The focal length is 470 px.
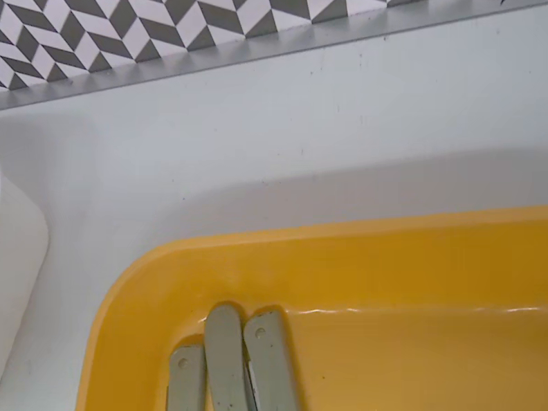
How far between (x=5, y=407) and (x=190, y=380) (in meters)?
0.137

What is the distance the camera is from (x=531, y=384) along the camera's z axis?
0.739ft

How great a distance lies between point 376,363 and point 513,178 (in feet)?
0.365

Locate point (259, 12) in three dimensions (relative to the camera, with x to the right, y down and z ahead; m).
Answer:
(-0.015, -0.127, 0.364)

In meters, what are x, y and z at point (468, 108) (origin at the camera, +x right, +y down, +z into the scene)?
(0.100, -0.046, 0.301)

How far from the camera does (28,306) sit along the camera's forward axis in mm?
294

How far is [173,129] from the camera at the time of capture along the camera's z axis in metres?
0.340

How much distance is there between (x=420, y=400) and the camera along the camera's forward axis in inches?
9.00

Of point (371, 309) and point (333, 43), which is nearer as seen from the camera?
point (371, 309)

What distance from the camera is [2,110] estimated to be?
411 mm

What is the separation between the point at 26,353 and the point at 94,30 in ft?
0.808

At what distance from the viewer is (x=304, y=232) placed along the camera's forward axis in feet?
0.675

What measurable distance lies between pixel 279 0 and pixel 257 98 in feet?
0.227

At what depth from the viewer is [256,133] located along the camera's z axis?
0.324 metres

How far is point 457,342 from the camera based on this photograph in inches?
9.35

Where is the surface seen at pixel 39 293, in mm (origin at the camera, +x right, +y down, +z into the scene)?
(-164, 57, 298)

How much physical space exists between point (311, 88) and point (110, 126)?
14.9 centimetres

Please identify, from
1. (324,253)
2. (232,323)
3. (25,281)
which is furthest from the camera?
(25,281)

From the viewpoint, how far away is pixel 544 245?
0.666ft

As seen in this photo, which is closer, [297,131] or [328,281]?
[328,281]

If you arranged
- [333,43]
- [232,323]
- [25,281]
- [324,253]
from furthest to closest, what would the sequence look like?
[333,43], [25,281], [232,323], [324,253]

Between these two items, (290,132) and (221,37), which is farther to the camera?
(221,37)

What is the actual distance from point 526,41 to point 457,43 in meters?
0.032
